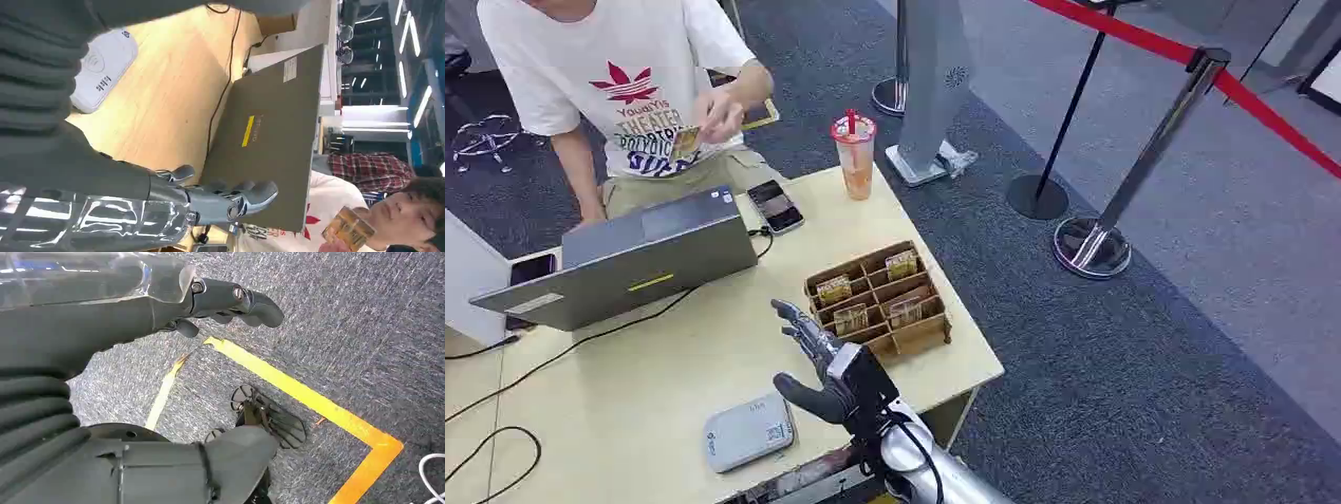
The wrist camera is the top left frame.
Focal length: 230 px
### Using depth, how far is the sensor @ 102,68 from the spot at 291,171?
Approx. 30.1 centimetres.

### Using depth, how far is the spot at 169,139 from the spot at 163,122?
Approx. 3.5 centimetres.

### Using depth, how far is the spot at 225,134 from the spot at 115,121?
Approx. 25.8 centimetres.

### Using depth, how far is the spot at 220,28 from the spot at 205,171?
Approx. 36.9 centimetres.

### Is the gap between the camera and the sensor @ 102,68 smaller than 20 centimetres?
No.

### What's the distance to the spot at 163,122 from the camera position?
Approx. 41.9 centimetres.

